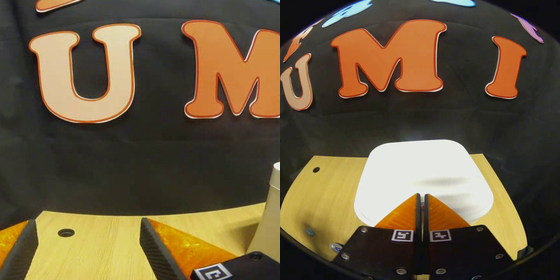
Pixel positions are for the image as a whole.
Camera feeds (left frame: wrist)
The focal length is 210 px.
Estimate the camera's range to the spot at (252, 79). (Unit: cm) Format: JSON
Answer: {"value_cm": 56.6}
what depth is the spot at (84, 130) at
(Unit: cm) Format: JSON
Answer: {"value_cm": 62.6}
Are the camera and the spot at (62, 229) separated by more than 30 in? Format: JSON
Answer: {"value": false}
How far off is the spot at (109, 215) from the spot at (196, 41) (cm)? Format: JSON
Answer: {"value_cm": 69.9}
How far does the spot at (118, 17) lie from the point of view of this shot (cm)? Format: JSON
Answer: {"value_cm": 53.9}
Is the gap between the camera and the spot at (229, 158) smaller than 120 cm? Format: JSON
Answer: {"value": true}
